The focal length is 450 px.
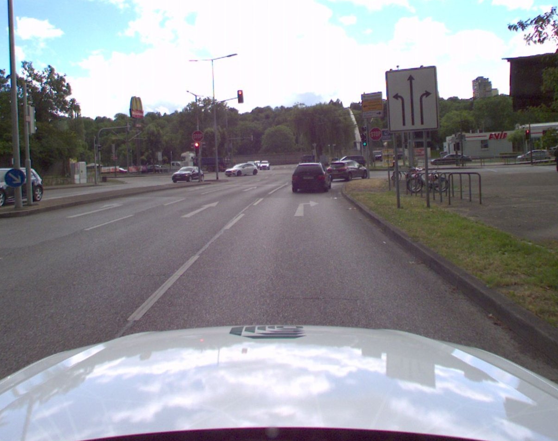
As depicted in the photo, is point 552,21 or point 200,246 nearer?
point 552,21

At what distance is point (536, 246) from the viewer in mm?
6574

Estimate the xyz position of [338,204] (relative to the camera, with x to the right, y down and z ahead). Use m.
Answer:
(1.93, -0.57, 15.06)

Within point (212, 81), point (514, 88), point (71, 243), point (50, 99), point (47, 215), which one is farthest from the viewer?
point (212, 81)

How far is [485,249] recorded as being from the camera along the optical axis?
6.62 metres

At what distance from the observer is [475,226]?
330 inches

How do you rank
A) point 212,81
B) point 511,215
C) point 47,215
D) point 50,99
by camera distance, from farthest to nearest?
point 212,81 > point 50,99 > point 47,215 > point 511,215

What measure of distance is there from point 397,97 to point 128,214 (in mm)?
8213

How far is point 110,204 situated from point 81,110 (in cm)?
2669

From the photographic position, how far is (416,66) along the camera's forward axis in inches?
454

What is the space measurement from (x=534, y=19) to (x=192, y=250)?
6.11 meters

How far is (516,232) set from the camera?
793cm

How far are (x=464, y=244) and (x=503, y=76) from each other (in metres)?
2.84

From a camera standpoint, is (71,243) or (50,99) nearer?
(71,243)

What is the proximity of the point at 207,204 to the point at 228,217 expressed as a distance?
393 centimetres

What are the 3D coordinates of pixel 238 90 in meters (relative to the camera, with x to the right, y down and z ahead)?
(-3.19, -9.95, 33.69)

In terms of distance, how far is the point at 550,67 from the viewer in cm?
610

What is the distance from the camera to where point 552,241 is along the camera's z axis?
707cm

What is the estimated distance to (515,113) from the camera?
6107mm

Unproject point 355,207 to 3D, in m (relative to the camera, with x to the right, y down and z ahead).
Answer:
(2.28, -0.45, 13.92)

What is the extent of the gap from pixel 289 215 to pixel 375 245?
4.56 meters

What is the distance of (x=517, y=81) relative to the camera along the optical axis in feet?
24.5

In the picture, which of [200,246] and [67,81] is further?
[67,81]
